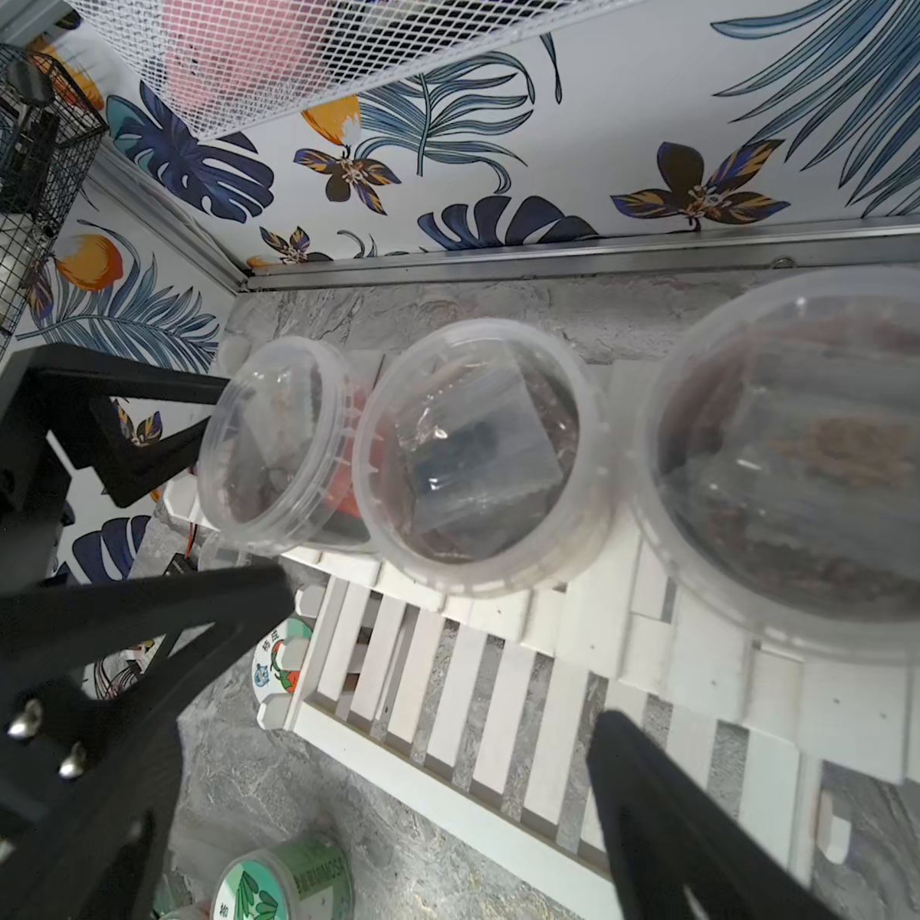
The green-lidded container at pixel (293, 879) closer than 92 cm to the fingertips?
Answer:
yes
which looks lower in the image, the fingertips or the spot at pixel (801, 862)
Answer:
the spot at pixel (801, 862)
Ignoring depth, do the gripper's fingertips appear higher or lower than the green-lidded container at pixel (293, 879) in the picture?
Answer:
higher
